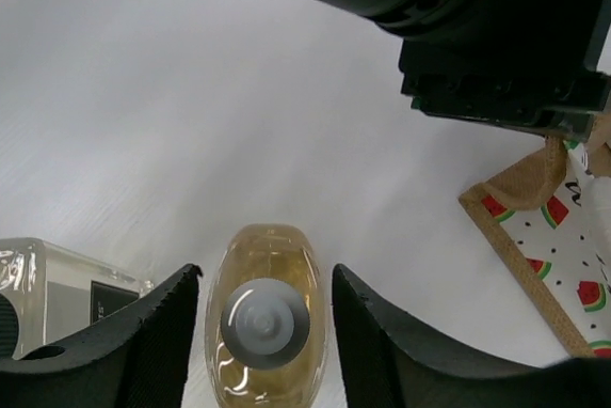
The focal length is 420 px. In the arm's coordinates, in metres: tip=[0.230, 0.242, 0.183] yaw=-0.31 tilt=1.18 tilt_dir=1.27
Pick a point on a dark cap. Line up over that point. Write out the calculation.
Dark cap: pixel (7, 298)
Where the gripper would land: (263, 276)
Gap right in the image ≈ -0.091 m
Gap up in the image ≈ -0.010 m
Image right, in the arm's axes = (cos(yaw), sin(yaw)) = (cos(-0.31), sin(-0.31)) = (0.952, -0.305)
Image up, in the arm's axes = (-sin(yaw), cos(yaw)) = (0.305, 0.952)
Move = gap right × image right + gap up × image up = -0.091 × (0.952, -0.305) + (-0.010) × (0.305, 0.952) = (-0.090, 0.018) m
New position = tip + move = (0.230, 0.242) + (-0.090, 0.018) = (0.140, 0.260) m
Length of the move = √((-0.090)² + 0.018²) = 0.092 m
Lined up to begin with (within 0.02 m)? 0.092 ≥ 0.02, so no
